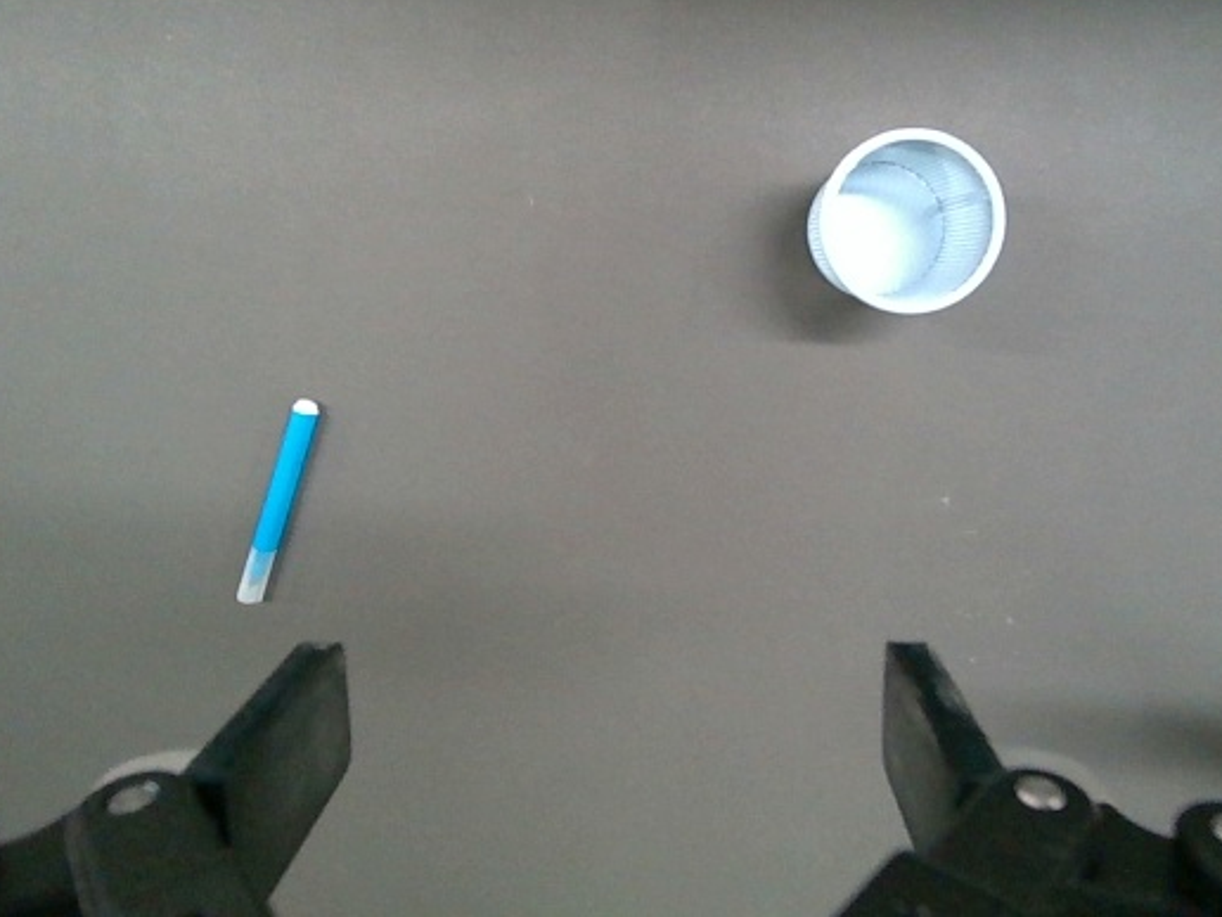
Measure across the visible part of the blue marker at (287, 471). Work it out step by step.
Physical size ≈ 13.6 cm
Edges: (248, 602), (309, 400)
Apparent size = √((309 - 248)² + (602 - 400)²) = 211 px
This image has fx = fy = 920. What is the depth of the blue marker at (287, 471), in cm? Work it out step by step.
Depth = focal length × physical size / apparent size = 920 × 13.6 / 211 = 59.3 cm
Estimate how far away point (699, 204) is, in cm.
54.4
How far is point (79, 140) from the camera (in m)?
0.55
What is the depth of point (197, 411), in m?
0.56
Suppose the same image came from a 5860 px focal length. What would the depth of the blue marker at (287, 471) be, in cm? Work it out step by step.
Depth = focal length × physical size / apparent size = 5860 × 13.6 / 211 = 377.7 cm
